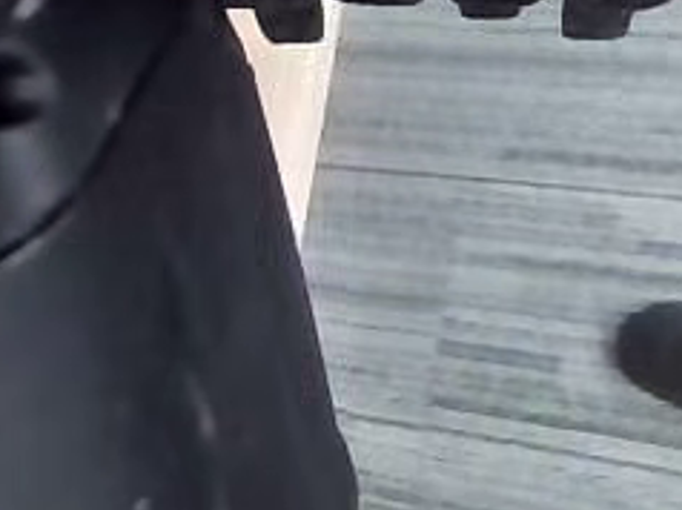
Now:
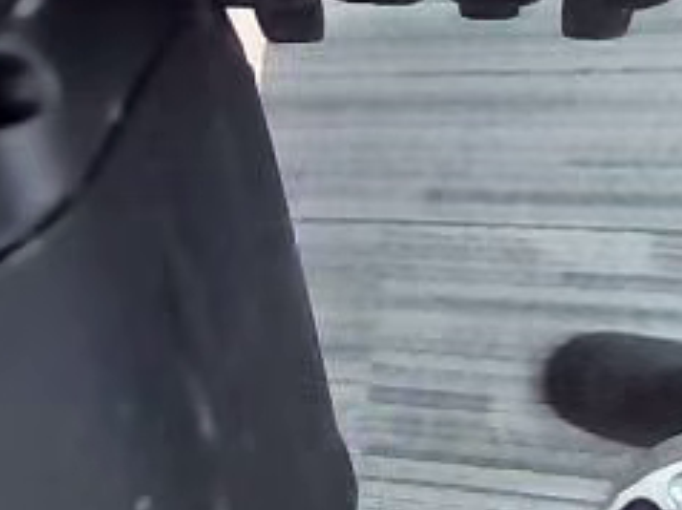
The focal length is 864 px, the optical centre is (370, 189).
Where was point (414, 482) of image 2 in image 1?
[480, 436]
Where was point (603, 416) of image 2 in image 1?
[675, 384]
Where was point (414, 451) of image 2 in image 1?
[481, 406]
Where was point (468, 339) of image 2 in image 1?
[539, 300]
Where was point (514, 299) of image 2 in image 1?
[589, 263]
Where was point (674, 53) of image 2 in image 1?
out of view
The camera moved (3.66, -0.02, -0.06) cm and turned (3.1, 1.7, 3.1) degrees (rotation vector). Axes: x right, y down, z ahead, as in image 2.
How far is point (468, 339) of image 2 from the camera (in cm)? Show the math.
Match in image 1: (539, 300)
Lens distortion: small
With the camera's turn undone = (539, 300) rotated by (-3.1, -1.7, -3.1) degrees = (521, 338)
Disparity in x = 521 − 468 = 53 px
Pixels from centre = 521 − 370 = 151 px
Depth = (focal length × move right − pixels from centre × move ahead) ÷ disparity = (864 × 3.66 − 151 × (-0.06)) ÷ 53 = (3162.24 − (-9.06)) ÷ 53 = 3171.3 ÷ 53 = 59.8 cm
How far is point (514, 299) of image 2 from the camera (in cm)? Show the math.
Match in image 1: (589, 263)
Lens distortion: small
With the camera's turn undone = (589, 263) rotated by (-3.1, -1.7, -3.1) degrees = (568, 298)
Disparity in x = 568 − 514 = 54 px
Pixels from centre = 568 − 370 = 198 px
Depth = (focal length × move right − pixels from centre × move ahead) ÷ disparity = (864 × 3.66 − 198 × (-0.06)) ÷ 54 = (3162.24 − (-11.88)) ÷ 54 = 3174.12 ÷ 54 = 58.8 cm
